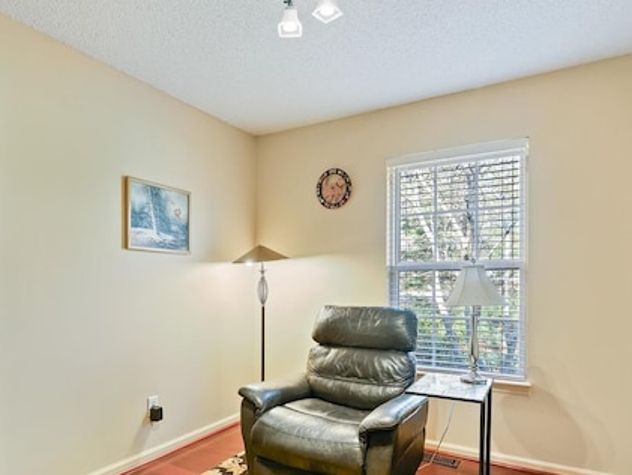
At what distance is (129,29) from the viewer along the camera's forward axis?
2369 millimetres

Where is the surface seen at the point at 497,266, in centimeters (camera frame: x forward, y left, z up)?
(307, -118, -21)

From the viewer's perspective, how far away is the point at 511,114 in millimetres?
3128

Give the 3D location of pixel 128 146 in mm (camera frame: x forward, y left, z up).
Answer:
(2827, 1204, 570)

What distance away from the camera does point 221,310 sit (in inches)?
140

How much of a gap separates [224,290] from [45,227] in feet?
5.11

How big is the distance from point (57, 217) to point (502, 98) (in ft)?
9.33

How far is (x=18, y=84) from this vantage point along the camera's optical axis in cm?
224

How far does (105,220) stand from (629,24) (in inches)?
118

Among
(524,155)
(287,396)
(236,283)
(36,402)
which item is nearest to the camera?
(36,402)

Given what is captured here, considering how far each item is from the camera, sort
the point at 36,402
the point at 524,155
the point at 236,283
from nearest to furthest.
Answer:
the point at 36,402 → the point at 524,155 → the point at 236,283

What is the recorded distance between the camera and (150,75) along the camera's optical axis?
290 cm

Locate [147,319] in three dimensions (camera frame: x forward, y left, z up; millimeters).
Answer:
(2865, 1130, -552)

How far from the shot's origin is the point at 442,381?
2.51 meters

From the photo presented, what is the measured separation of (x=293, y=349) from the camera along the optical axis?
3693mm

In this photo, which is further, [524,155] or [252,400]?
[524,155]

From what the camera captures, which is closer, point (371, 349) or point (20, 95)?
point (20, 95)

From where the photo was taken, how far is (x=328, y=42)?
2575 mm

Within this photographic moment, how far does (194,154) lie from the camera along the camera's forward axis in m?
3.37

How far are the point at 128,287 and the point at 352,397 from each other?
1.56 m

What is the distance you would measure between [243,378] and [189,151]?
6.33 ft

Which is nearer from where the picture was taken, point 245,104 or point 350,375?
point 350,375

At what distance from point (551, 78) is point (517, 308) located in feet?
4.73
